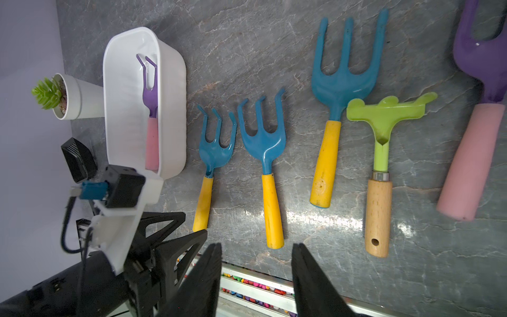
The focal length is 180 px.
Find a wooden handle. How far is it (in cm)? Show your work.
Position in the image: (377, 227)
Endpoints: (376, 256), (379, 181)
Span in pixels = √((379 - 376)² + (256 - 181)²) = 75 px
Real span ≈ 7.8 cm
Depth = focal length · real span / span in pixels = 180 · 7.8 / 75 = 18.7 cm
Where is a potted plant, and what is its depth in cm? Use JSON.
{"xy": [74, 98], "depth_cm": 36.3}
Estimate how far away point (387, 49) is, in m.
0.199
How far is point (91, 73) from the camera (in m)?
0.469
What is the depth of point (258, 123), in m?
0.266
